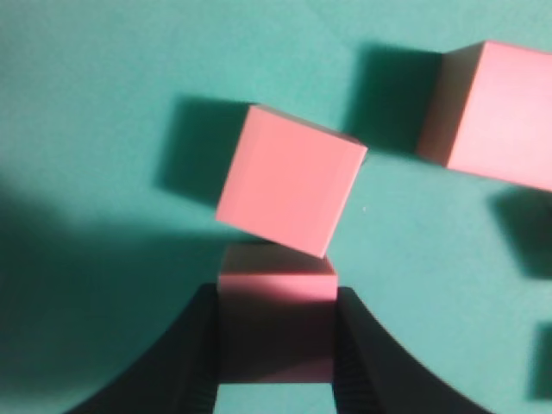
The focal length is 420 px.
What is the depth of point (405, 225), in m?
0.137
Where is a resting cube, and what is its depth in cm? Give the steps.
Position in the image: (294, 168)
Opposite edges: (268, 238), (310, 123)
Size in the image = sqrt((310 - 268)^2 + (238 - 123)^2) = 122 px
Real size ≈ 3.1 cm
Depth = focal length * real size / size in the image = 420 * 3.1 / 122 = 10.7 cm
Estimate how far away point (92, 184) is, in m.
0.139
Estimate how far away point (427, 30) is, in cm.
12.3
